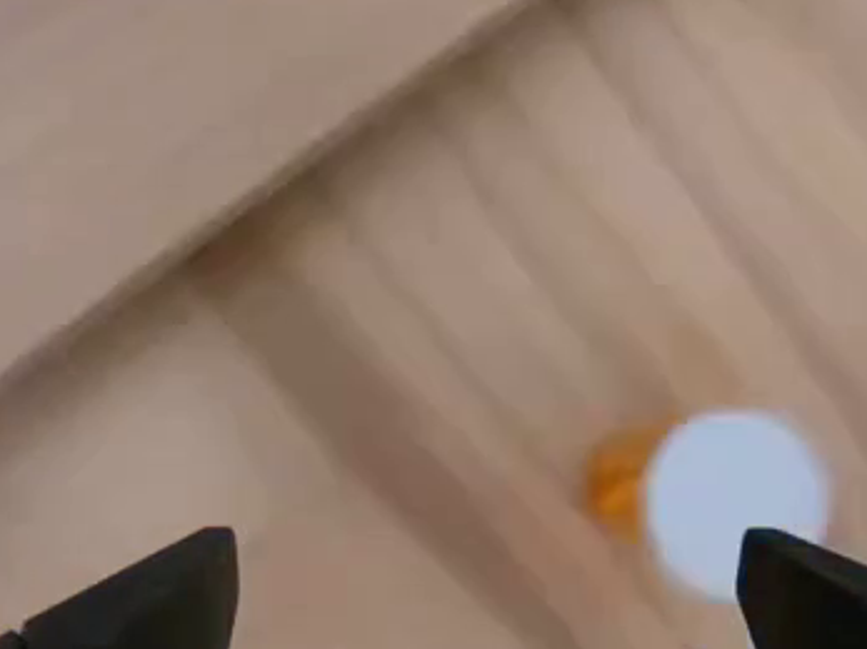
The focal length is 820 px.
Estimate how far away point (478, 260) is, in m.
0.257
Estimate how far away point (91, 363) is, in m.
0.248
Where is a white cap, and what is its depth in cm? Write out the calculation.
Location: (735, 480)
Edge pixels: (656, 550), (805, 442)
Span in the image = √((805 - 656)² + (550 - 442)²) = 184 px
True span ≈ 4.7 cm
Distance from the camera = focal length · true span / span in the image = 820 · 4.7 / 184 = 20.9 cm
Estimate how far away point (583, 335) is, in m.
0.260
